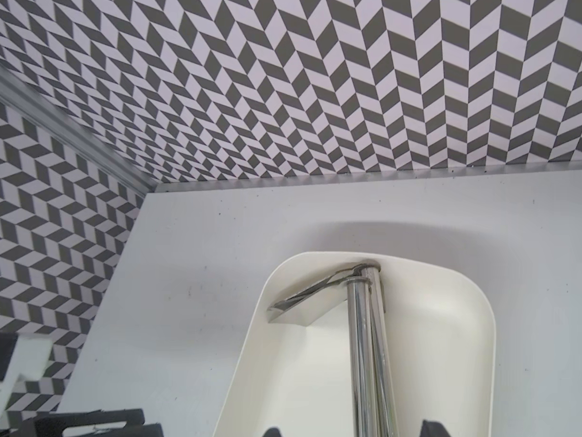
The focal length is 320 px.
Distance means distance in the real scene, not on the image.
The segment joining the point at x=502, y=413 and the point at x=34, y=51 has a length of 69.5 centimeters.
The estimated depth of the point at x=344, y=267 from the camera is 36.9 centimeters.
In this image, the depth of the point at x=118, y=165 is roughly 65.9 centimeters.
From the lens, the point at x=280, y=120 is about 45.5 centimeters away.
